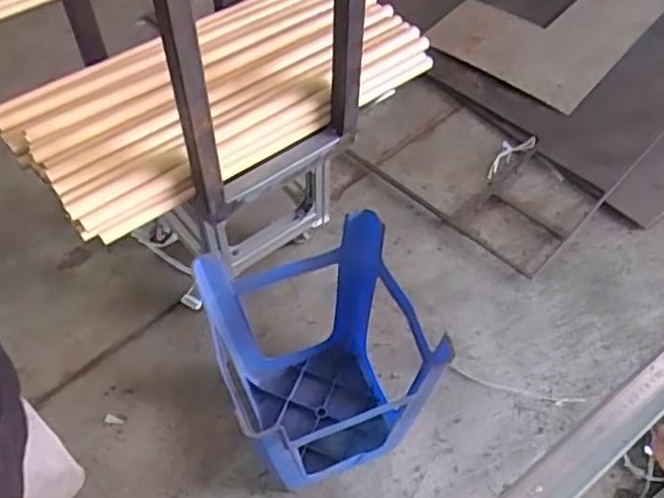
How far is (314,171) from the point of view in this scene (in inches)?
54.75

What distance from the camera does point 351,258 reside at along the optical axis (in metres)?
1.191

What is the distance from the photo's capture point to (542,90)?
2022mm

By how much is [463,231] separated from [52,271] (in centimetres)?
104.1

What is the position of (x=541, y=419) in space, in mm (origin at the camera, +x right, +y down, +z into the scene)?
(451, 369, 1381)

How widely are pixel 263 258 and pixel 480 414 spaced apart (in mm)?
619

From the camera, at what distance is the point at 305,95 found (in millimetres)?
1319

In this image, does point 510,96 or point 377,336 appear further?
point 510,96

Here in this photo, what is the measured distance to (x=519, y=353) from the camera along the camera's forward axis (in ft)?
4.833

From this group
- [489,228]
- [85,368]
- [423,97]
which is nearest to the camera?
[85,368]

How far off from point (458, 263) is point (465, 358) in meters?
0.269

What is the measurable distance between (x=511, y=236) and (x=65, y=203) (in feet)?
3.620

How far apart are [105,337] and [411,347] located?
2.345 feet

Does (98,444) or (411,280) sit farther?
(411,280)

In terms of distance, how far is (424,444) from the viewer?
1329mm

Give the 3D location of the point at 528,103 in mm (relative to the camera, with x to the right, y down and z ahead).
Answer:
(624, -463, 2034)

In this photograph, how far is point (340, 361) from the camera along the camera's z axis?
1.387m

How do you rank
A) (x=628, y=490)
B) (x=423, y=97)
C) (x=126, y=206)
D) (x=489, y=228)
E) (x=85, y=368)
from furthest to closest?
(x=423, y=97)
(x=489, y=228)
(x=85, y=368)
(x=628, y=490)
(x=126, y=206)

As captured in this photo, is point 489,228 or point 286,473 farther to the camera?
point 489,228

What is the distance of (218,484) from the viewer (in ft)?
4.239

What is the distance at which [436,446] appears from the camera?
1333 millimetres

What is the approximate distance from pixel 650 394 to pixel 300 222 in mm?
968

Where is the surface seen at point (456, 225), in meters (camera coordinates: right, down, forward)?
(0.322, -0.060, 1.664)
